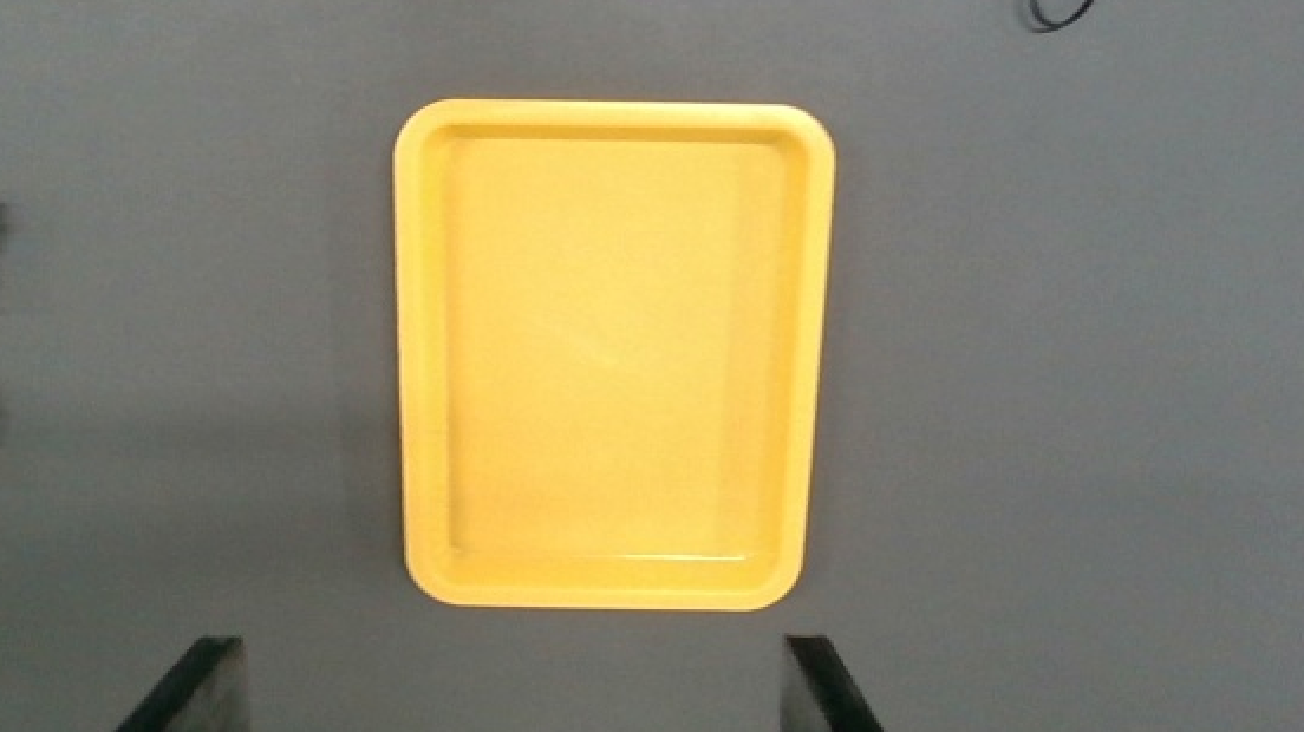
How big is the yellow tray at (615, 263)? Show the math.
Physical span ≈ 32.9 cm
Opposite edges: (606, 605), (615, 104)
Span in the image = √((615 - 606)² + (605 - 104)²) = 501 px
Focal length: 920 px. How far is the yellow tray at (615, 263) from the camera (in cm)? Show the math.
Distance = focal length × physical span / span in the image = 920 × 32.9 / 501 = 60.4 cm
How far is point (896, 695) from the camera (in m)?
0.662
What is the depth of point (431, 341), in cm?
58.8
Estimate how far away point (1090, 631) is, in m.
0.646
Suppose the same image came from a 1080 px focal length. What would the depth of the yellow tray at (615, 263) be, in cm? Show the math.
Distance = focal length × physical span / span in the image = 1080 × 32.9 / 501 = 70.9 cm
